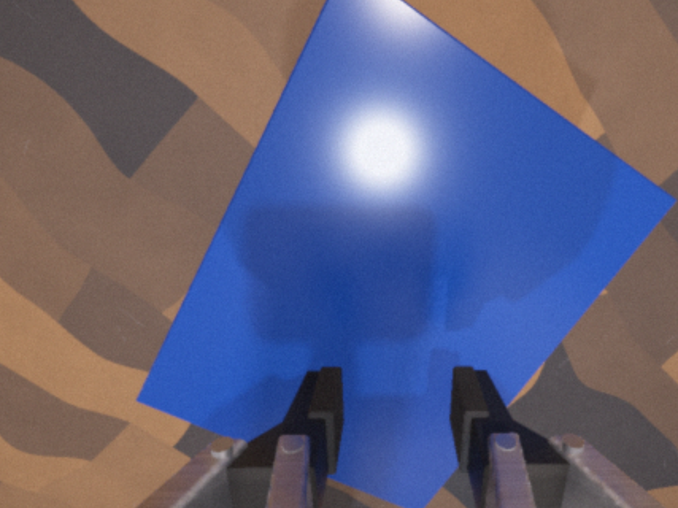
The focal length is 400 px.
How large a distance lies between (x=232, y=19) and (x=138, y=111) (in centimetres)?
6.7

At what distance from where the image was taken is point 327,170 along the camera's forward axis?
0.130 metres

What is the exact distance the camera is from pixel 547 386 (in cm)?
25.4

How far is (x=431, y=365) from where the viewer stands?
0.489 feet

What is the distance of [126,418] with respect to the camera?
0.290 meters

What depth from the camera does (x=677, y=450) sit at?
0.854 feet

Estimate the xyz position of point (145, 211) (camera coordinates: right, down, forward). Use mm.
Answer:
(-104, -22, 243)

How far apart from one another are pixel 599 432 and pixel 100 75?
376 millimetres

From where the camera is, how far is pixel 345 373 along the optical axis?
0.153 metres

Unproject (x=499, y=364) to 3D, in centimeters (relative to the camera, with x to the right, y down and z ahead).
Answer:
(6.3, 4.3, 14.6)

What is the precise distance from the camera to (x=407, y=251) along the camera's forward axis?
0.446ft

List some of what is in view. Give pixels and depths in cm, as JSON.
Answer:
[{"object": "box", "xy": [397, 245], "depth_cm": 13.5}]

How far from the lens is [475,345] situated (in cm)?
14.4
